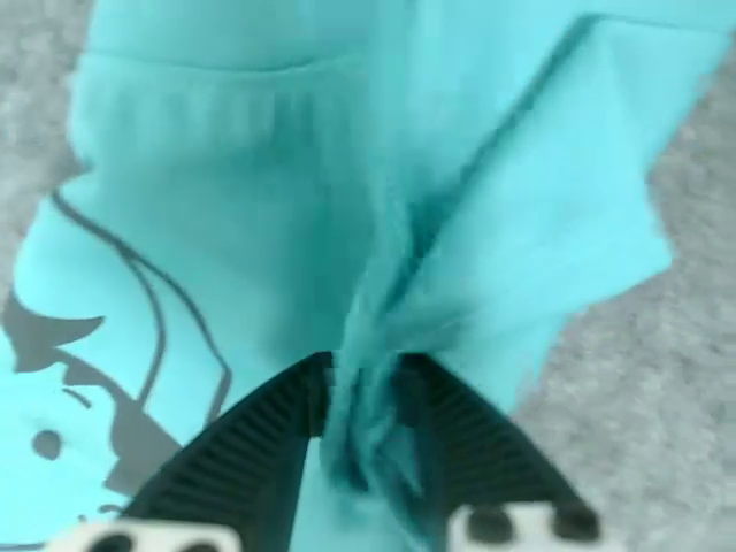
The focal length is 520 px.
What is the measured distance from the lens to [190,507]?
0.270 ft

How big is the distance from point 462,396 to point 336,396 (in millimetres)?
30

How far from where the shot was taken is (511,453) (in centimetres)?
9.2

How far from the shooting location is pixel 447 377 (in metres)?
0.115

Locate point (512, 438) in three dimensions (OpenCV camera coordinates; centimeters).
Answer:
(2.8, 3.1, 9.6)

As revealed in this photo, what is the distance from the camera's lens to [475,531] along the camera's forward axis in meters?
0.074

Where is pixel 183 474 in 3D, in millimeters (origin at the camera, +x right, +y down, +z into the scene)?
(-29, 34, 89)

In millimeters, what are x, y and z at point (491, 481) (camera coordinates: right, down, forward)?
(22, 34, 86)

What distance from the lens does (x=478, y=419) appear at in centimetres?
10.1

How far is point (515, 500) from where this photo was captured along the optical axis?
0.265 feet

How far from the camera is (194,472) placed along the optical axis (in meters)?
0.089

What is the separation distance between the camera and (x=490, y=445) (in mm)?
94

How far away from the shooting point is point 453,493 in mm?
83
